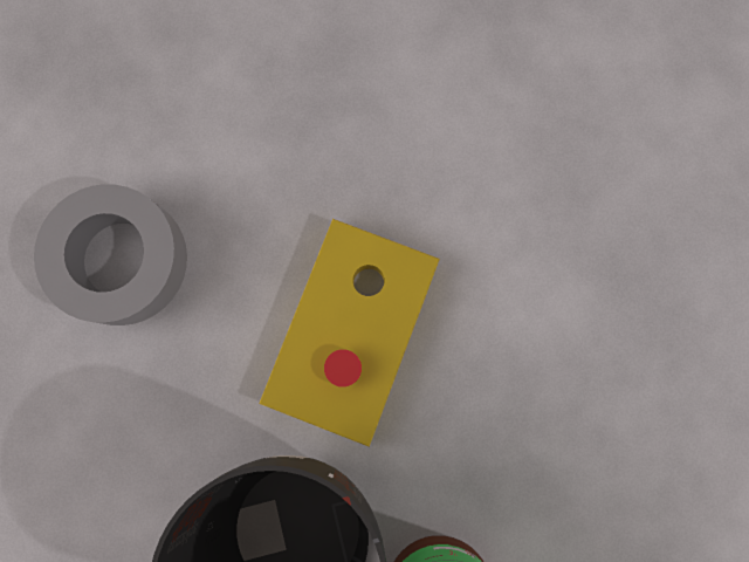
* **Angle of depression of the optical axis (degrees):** 83
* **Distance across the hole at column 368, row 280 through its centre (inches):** 0.5
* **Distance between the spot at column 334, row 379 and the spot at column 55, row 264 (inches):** 4.7
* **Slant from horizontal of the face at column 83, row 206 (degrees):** 0
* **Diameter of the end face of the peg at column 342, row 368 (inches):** 0.6
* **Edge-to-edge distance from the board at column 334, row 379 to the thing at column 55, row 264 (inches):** 2.0
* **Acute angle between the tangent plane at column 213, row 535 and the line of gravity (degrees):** 11
